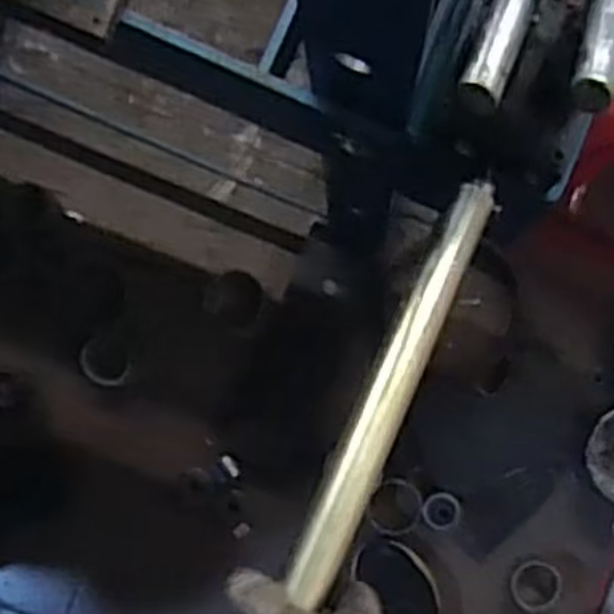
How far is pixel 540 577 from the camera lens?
3.682 feet

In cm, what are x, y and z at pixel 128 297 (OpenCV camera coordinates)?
(-21.1, -0.6, 121.0)

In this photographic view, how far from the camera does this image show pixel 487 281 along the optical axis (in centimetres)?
115.9

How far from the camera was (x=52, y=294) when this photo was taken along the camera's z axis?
4.018 feet

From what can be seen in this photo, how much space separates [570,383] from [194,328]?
462 mm

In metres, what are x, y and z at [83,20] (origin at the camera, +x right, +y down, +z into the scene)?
(-0.131, -0.168, 0.639)

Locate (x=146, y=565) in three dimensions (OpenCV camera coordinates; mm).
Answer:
(-198, 323, 1187)

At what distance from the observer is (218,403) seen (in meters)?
1.169

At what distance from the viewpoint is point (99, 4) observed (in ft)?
2.130

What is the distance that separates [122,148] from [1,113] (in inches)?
5.35

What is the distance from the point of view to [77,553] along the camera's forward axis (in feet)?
3.947

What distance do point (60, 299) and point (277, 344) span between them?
281 mm

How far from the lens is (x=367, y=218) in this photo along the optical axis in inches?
41.60

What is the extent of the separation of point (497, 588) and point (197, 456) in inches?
16.17

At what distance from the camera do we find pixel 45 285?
1.227m

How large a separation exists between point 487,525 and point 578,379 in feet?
0.713

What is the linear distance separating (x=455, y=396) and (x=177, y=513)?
14.74 inches

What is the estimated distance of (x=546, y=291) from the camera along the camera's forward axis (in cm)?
115.1
